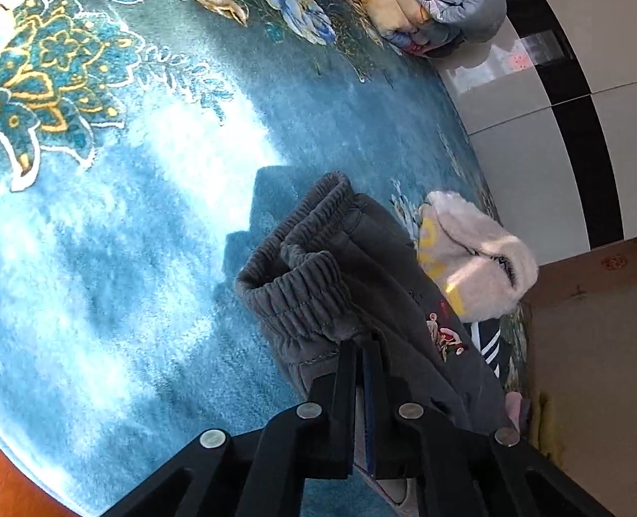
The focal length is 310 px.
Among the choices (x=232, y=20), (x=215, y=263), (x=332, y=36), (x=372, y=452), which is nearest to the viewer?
(x=372, y=452)

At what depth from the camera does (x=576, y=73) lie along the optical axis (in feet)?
3.468

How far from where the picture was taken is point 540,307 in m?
2.733

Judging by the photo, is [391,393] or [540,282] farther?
[540,282]

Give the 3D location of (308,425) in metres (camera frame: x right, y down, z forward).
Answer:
(-0.003, 0.041, 0.069)

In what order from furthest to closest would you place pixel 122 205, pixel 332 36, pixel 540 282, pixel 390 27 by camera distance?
pixel 540 282, pixel 390 27, pixel 332 36, pixel 122 205

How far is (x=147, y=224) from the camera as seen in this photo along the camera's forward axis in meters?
0.166

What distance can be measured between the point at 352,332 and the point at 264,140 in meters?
0.205

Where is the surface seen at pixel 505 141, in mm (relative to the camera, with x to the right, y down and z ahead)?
(1095, -718, 1519)

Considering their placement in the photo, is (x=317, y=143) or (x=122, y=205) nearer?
(x=122, y=205)

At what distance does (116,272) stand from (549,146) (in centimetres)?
204.1

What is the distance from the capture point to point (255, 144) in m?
0.257

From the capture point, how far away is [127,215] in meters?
0.156

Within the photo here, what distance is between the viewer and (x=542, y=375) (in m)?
2.101

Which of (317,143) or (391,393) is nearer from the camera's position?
(391,393)

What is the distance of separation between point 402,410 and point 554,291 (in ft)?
12.174

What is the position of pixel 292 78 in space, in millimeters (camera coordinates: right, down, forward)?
(-38, -223, 338)

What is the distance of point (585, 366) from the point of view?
1.825m

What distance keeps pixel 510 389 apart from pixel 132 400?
0.986 meters

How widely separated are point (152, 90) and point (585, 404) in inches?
114.45

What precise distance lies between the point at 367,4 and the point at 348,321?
973 millimetres

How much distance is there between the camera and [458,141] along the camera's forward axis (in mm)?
1087

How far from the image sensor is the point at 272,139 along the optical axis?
27.8cm
